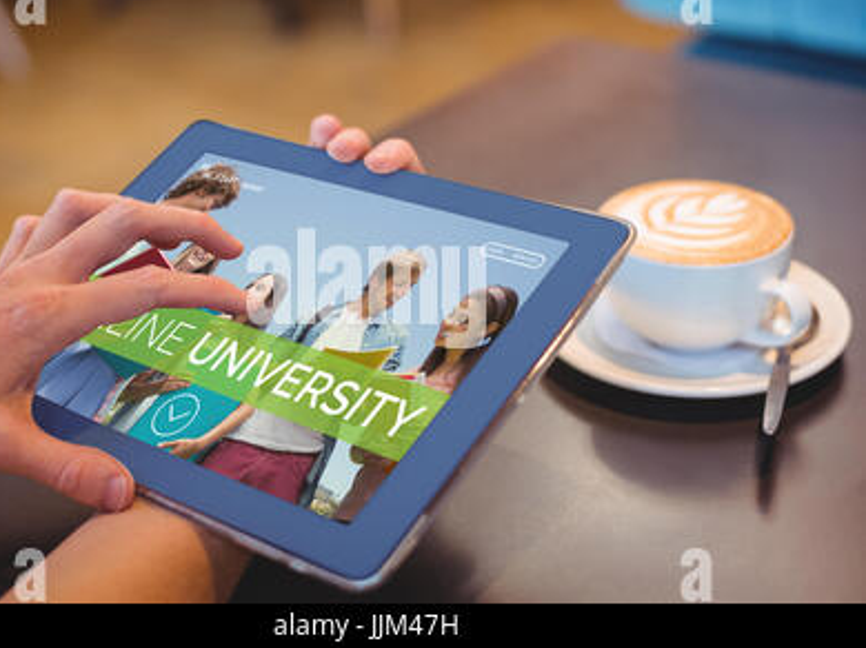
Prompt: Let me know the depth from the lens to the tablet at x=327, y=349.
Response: ~25.0 inches

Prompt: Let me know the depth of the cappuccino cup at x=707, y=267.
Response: ~26.6 inches

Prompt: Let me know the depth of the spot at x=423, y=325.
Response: ~24.9 inches

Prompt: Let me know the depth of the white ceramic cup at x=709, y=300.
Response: ~26.8 inches

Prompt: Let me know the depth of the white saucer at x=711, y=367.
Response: ~27.7 inches

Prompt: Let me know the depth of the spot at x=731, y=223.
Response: ~27.6 inches

